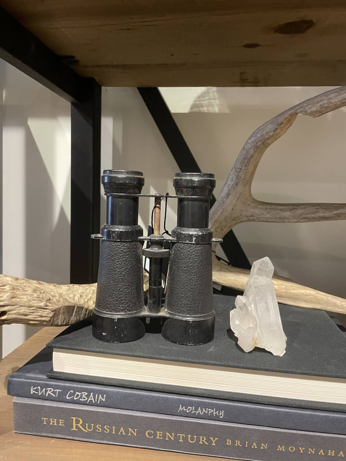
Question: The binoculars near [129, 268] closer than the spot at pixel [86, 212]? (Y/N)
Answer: Y

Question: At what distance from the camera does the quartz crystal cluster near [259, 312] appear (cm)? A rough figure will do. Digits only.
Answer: 44

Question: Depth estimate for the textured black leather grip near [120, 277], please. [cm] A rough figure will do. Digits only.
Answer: 44

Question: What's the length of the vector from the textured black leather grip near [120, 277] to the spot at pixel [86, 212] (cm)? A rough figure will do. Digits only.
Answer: 22

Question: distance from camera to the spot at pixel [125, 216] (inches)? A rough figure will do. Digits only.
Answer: 18

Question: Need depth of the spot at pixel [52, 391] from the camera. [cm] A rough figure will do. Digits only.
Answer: 42

